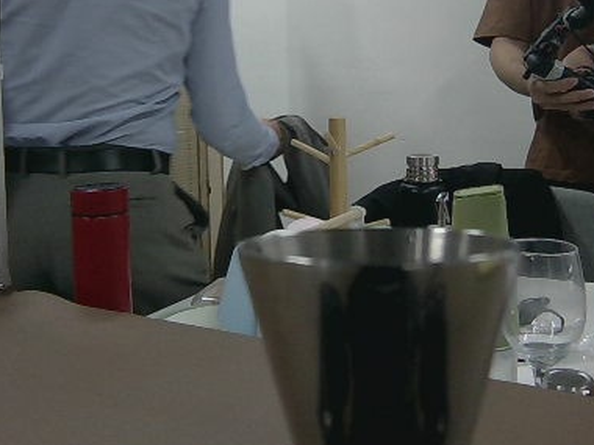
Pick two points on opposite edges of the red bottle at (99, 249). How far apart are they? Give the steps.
Real span ≈ 6.2 cm
Edge pixels: (73, 250), (131, 248)
Apparent span = √((131 − 73)² + (250 − 248)²) = 58 px
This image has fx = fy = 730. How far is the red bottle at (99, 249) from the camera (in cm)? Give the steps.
Distance = focal length × real span ÷ apparent span = 730 × 6.2 ÷ 58 = 78.0 cm
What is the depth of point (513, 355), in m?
0.69
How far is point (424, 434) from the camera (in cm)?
13.9
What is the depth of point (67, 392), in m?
0.57
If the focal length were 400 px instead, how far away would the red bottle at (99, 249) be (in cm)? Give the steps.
Distance = focal length × real span ÷ apparent span = 400 × 6.2 ÷ 58 = 42.8 cm
